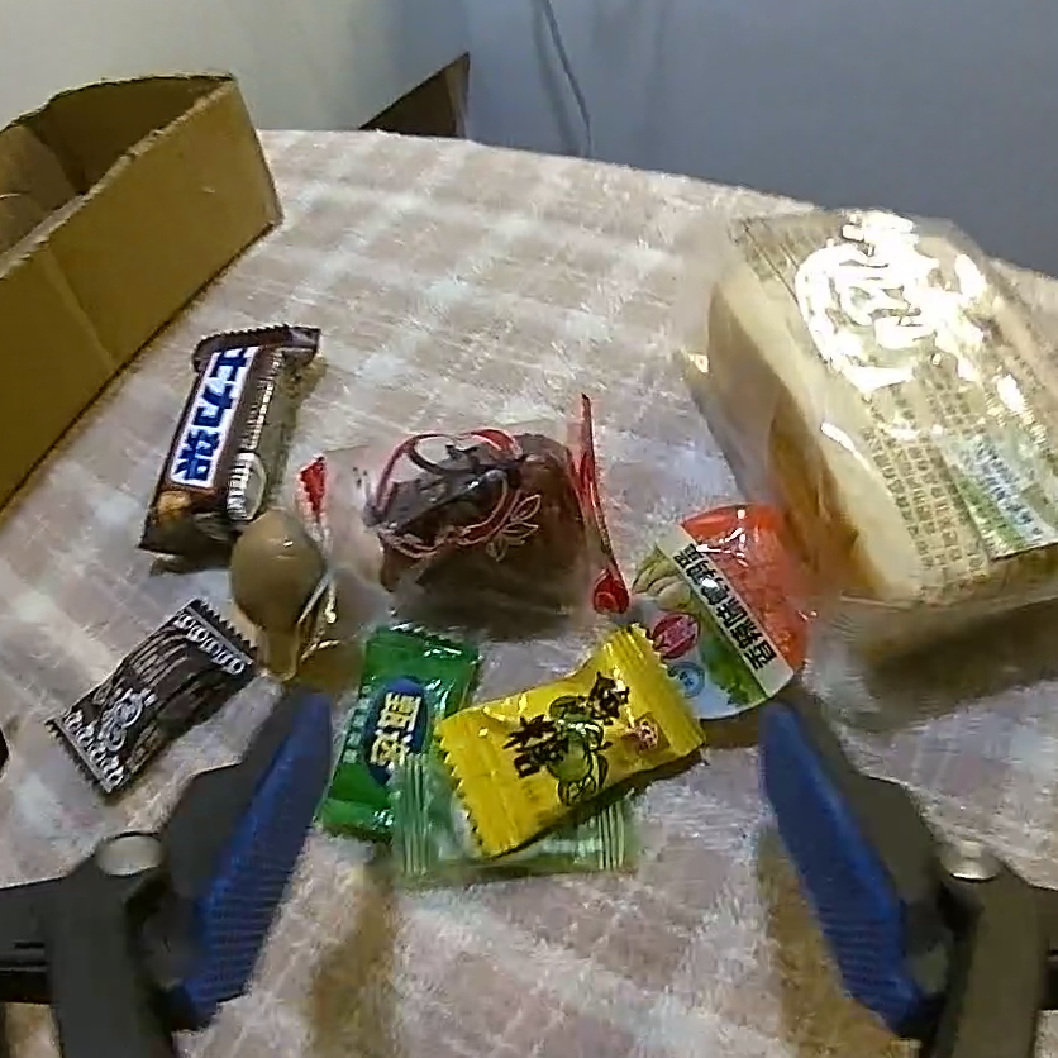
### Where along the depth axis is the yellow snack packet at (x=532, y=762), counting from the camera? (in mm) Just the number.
139

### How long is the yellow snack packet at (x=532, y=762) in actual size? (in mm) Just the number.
46

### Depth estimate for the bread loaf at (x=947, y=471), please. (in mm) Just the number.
142

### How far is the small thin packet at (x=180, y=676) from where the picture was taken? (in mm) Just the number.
160

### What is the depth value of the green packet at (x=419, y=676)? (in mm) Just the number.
159

